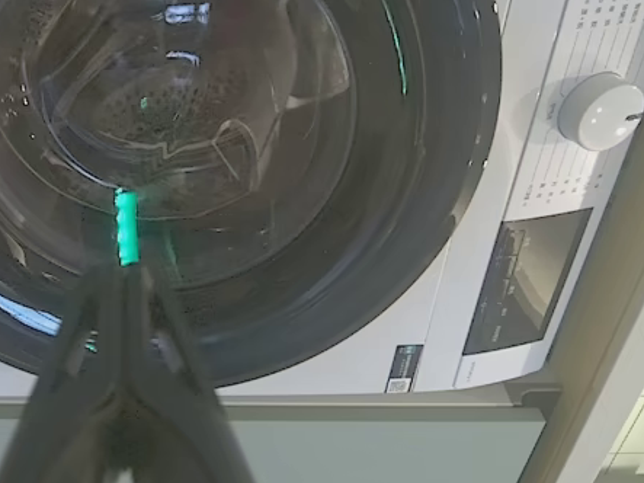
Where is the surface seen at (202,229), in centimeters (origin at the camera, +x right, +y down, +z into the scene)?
(-9.8, -1.0, 59.2)

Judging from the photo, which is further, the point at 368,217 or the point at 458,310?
the point at 458,310

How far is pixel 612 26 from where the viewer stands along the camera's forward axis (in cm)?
53.1

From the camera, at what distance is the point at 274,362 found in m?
0.628

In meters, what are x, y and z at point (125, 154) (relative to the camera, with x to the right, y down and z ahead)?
(-0.153, -0.068, 0.552)

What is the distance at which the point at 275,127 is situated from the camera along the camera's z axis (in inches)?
21.75

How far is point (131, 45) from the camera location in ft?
1.648

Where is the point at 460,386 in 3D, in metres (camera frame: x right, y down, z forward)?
(0.123, 0.134, 0.730)

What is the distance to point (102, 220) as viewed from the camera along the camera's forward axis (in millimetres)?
574

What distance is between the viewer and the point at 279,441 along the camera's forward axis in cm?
76.4

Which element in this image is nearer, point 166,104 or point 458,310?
point 166,104

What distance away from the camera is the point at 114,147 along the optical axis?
54.6 centimetres

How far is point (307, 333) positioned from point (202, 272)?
0.328ft

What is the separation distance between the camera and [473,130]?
0.524 metres

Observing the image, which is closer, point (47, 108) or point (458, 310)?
point (47, 108)

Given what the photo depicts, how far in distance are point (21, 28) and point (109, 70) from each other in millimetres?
71

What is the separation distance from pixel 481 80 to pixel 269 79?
0.468ft

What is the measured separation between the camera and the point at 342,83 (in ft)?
1.767

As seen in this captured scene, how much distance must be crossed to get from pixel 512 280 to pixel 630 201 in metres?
0.109

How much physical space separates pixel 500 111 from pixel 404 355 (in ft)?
0.809

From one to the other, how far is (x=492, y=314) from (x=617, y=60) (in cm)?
23.6
